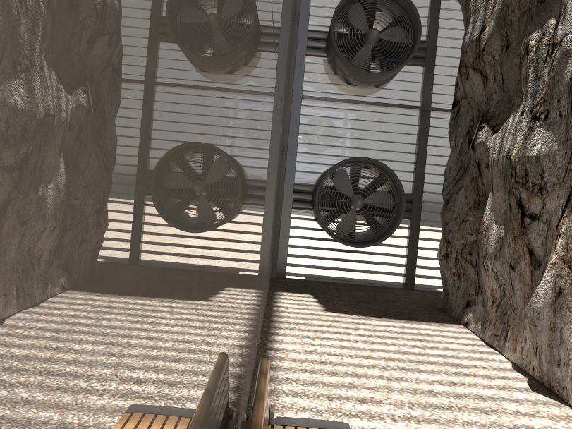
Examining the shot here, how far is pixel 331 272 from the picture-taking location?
493 inches

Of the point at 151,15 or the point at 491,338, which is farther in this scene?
the point at 491,338

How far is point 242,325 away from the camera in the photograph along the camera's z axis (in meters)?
2.86

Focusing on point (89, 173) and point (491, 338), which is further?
point (491, 338)

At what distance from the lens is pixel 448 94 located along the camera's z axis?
40.0 feet

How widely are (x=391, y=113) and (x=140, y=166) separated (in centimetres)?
1200

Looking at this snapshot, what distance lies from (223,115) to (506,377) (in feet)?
19.5

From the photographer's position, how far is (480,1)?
930 centimetres

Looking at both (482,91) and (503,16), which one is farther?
(482,91)

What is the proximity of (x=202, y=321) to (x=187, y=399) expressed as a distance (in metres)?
0.17

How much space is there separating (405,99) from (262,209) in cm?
900

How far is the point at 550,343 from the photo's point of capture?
593cm

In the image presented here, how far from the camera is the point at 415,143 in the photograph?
12324 millimetres

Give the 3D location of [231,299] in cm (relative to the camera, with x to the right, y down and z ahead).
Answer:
(-18, 28, 205)

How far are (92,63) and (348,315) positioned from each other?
346 inches

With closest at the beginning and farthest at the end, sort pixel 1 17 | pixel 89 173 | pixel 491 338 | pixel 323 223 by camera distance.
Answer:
pixel 1 17 < pixel 89 173 < pixel 491 338 < pixel 323 223

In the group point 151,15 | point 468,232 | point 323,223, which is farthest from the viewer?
point 323,223

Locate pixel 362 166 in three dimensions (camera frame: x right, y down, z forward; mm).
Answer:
(1385, -878, 11335)

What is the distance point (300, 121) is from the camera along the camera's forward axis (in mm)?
12438

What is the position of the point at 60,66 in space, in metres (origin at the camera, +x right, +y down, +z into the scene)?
(-0.14, -0.09, 0.39)

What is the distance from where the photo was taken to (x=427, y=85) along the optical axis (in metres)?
12.3

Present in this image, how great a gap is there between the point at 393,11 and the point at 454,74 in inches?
80.6

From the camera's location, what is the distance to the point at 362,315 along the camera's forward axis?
29.9 ft
